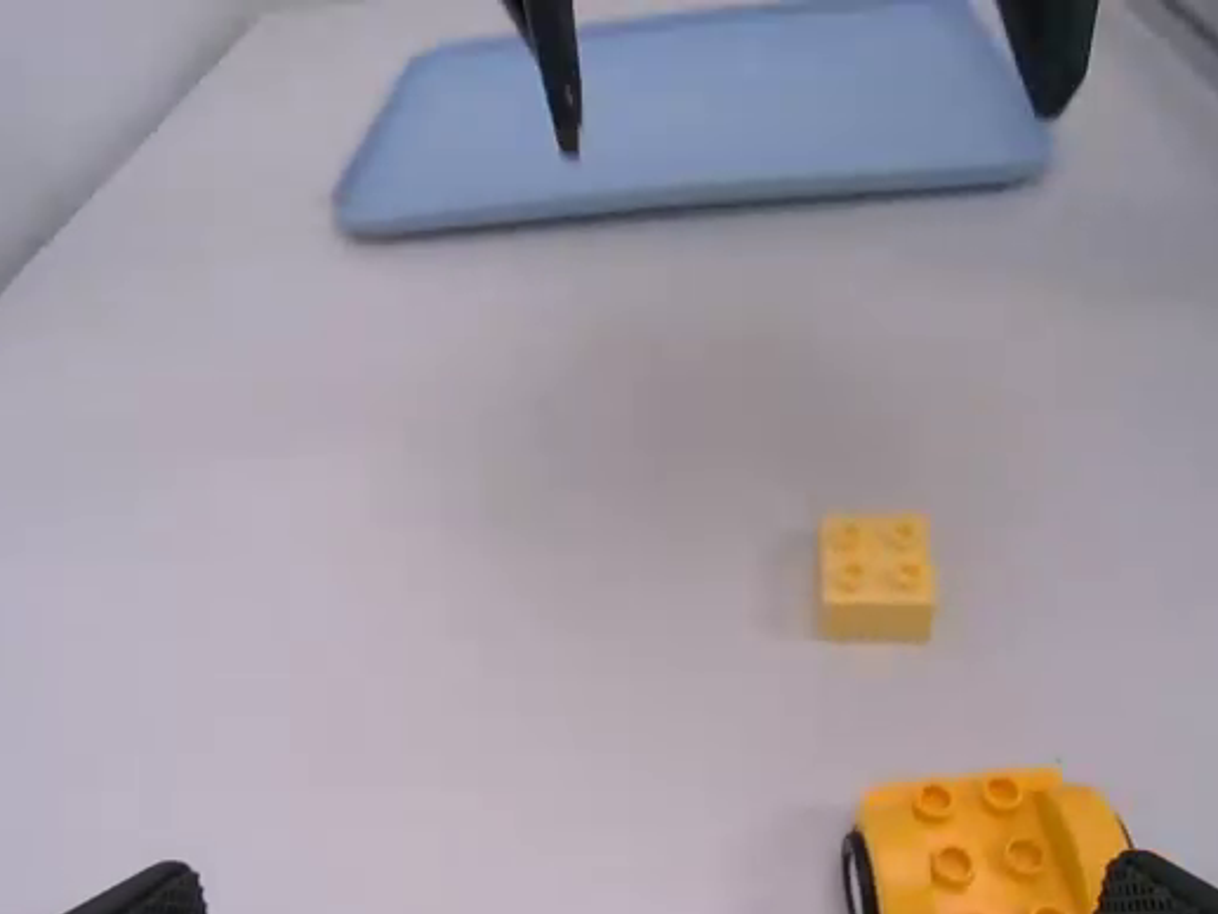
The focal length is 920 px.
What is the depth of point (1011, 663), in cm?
27.0
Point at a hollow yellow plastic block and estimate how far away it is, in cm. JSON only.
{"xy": [877, 590], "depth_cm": 26.9}
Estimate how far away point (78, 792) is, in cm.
27.0
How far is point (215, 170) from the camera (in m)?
0.57
